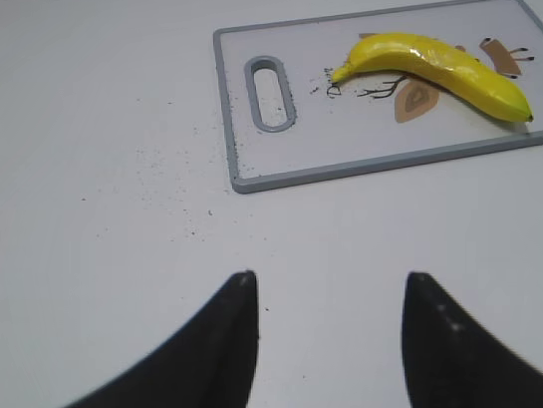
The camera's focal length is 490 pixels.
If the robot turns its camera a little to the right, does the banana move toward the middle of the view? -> yes
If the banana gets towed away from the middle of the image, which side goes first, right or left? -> right
